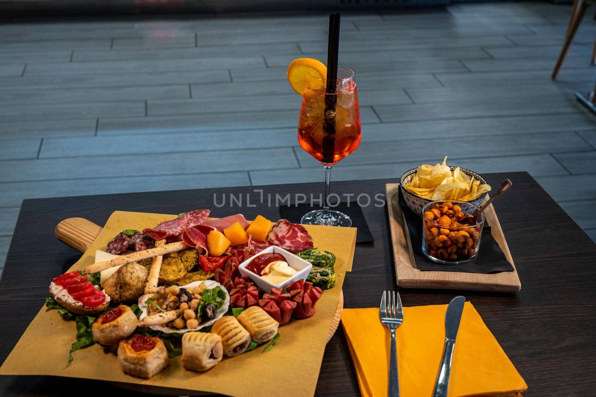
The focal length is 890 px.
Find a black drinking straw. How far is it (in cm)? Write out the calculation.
Position in the image: (330, 89)
Edge pixels: (327, 163), (334, 14)
Size in the image = √((334 − 327)² + (163 − 14)²) = 149 px
True size ≈ 18.7 cm
Depth = focal length × true size / size in the image = 890 × 18.7 / 149 = 111.7 cm
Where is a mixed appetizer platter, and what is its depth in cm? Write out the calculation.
Position in the image: (193, 290)
Edge pixels: (58, 314), (334, 264)
Size in the image = √((334 − 58)² + (314 − 264)²) = 280 px
True size ≈ 31.3 cm
Depth = focal length × true size / size in the image = 890 × 31.3 / 280 = 99.5 cm
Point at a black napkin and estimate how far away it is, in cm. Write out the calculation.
Position in the image: (476, 265)
Edge pixels: (408, 229), (512, 269)
Size in the image = √((512 − 408)² + (269 − 229)²) = 111 px
True size ≈ 14.2 cm
Depth = focal length × true size / size in the image = 890 × 14.2 / 111 = 113.9 cm
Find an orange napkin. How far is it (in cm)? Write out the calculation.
Position in the image: (427, 353)
Edge pixels: (347, 337), (518, 373)
Size in the image = √((518 − 347)² + (373 − 337)²) = 175 px
True size ≈ 19.3 cm
Depth = focal length × true size / size in the image = 890 × 19.3 / 175 = 98.2 cm
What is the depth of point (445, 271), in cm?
109.5
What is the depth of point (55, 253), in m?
1.145
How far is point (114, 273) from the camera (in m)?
1.004
